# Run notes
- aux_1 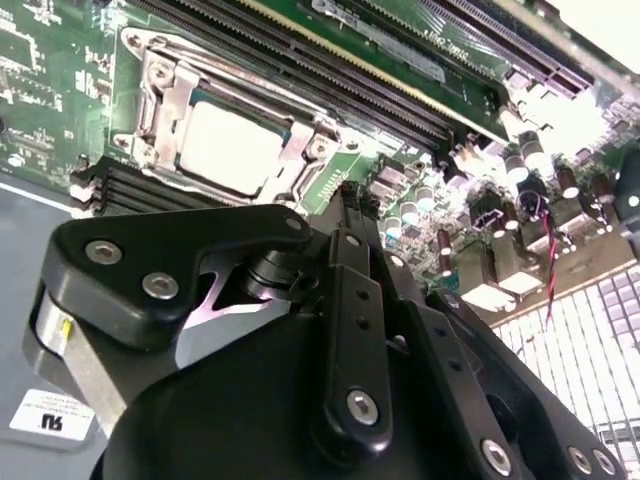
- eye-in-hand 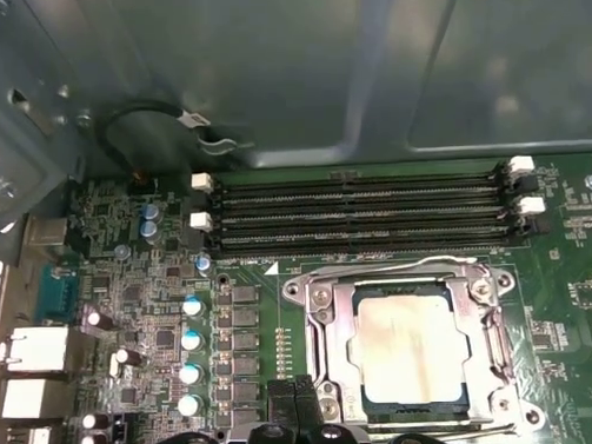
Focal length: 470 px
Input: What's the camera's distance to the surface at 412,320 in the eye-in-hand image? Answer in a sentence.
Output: Measured from the camera, the surface at 412,320 in the eye-in-hand image is 7.9 inches away.
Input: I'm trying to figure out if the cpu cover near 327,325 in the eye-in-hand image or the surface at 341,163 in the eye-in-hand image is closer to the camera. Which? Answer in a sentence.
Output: Between the surface at 341,163 in the eye-in-hand image and the cpu cover near 327,325 in the eye-in-hand image, the nearer to the camera turns out to be the cpu cover near 327,325 in the eye-in-hand image.
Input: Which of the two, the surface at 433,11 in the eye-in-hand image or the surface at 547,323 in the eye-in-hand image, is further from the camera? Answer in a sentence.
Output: In terms of distance to the camera, between the surface at 433,11 in the eye-in-hand image and the surface at 547,323 in the eye-in-hand image the larger belongs to the surface at 547,323 in the eye-in-hand image.
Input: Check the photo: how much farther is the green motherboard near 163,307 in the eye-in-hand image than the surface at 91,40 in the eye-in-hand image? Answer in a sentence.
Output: Relative to the camera, the green motherboard near 163,307 in the eye-in-hand image is deeper than the surface at 91,40 in the eye-in-hand image by 2.3 inches.
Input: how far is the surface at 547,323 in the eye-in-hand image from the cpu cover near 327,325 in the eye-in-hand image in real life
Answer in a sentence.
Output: In the real scene, the cpu cover near 327,325 in the eye-in-hand image and the surface at 547,323 in the eye-in-hand image are separated by 3.7 inches, point to point.
